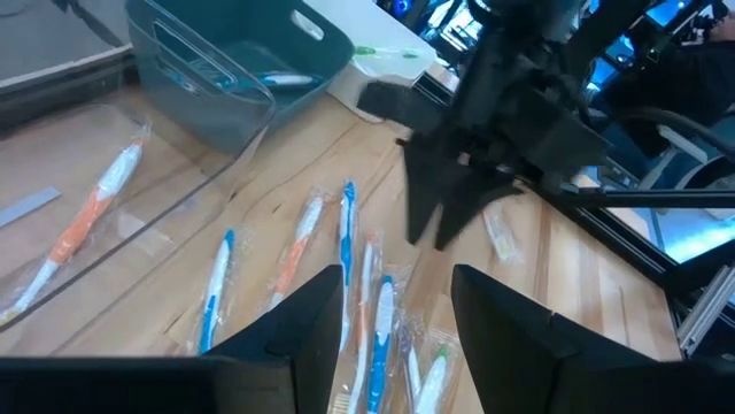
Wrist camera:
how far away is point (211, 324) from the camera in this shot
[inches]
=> Point (211, 324) sits about 9.9 in away.
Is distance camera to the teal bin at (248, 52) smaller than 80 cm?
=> yes
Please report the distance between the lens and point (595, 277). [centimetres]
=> Close to 52.5 cm.
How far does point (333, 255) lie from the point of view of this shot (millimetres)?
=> Its depth is about 339 mm.
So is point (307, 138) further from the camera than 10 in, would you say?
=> yes
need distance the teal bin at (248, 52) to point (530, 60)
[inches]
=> Looks like 13.5 in.
